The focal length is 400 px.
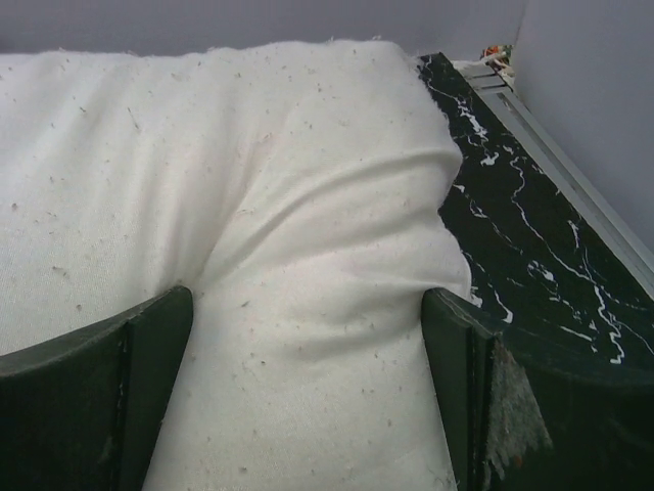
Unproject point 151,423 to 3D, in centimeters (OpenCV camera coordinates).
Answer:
(-5.0, 5.0, 11.3)

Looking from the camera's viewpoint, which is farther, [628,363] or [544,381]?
[628,363]

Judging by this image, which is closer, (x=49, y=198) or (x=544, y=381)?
(x=544, y=381)

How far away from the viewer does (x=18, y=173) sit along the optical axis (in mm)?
146

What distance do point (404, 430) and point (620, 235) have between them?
28.4cm

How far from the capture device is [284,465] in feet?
0.363

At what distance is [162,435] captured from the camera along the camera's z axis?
0.118m

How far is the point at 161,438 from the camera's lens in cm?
11.8

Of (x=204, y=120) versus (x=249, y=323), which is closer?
(x=249, y=323)

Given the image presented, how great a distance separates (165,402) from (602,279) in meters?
0.275

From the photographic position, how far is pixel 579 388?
61mm

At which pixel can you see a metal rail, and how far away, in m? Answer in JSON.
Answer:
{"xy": [572, 174], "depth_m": 0.357}

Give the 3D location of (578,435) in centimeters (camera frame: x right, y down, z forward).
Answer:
(3.9, 2.9, 6.2)

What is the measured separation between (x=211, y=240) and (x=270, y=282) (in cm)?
2.8

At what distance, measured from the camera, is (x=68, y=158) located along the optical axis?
15.1 centimetres

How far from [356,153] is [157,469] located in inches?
4.73

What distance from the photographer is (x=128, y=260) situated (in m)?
0.133

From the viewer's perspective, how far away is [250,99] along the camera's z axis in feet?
0.553
